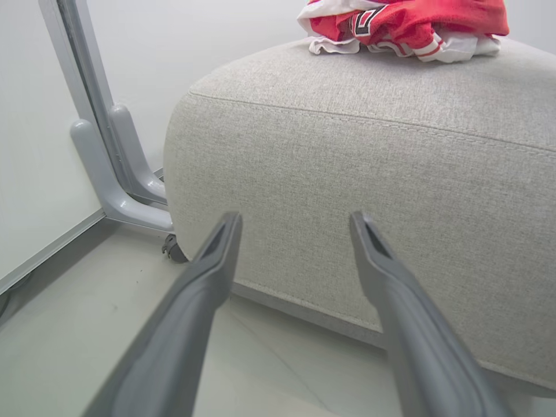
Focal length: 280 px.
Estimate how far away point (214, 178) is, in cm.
27.9
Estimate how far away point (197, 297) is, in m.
0.073
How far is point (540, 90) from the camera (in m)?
0.227
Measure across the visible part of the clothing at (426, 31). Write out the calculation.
Actual size ≈ 22.2 cm
Edge pixels: (306, 31), (508, 31)
Apparent size = 508 - 306 = 202 px
